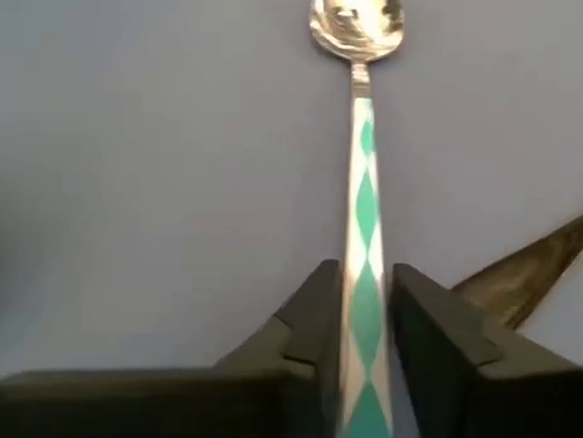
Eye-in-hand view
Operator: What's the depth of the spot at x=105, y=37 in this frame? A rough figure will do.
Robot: About 15 cm
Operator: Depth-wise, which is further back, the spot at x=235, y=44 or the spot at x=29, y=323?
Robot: The spot at x=235, y=44
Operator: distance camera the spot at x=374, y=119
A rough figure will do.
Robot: About 14 cm
